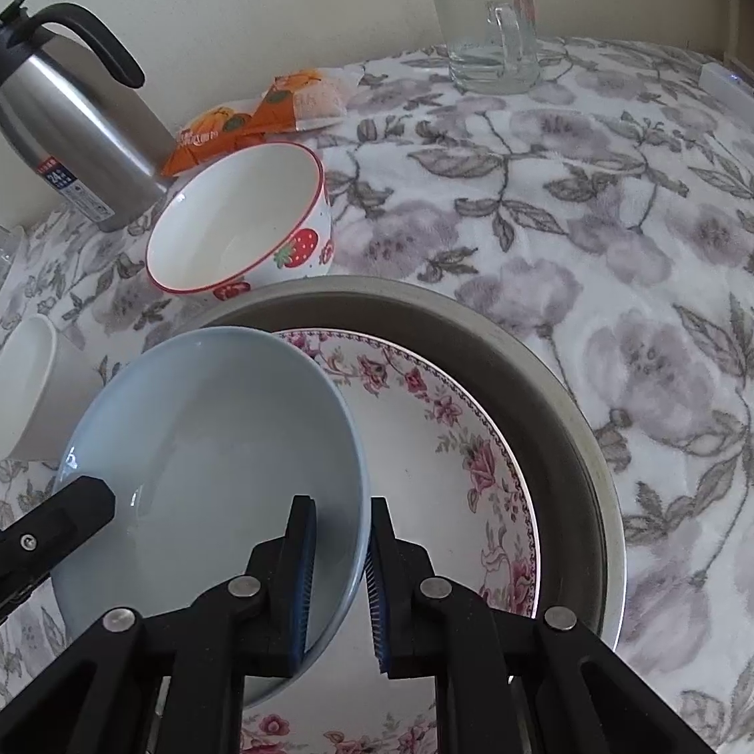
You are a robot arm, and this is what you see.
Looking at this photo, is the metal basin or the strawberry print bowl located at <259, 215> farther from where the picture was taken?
The strawberry print bowl.

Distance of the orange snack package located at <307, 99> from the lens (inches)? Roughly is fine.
10 inches.

